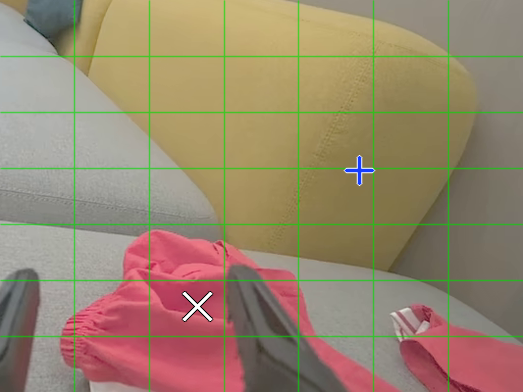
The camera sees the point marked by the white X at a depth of 28 centimeters.
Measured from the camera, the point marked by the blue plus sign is 77 centimeters away.
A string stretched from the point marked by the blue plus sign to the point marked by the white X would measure 53 centimeters.
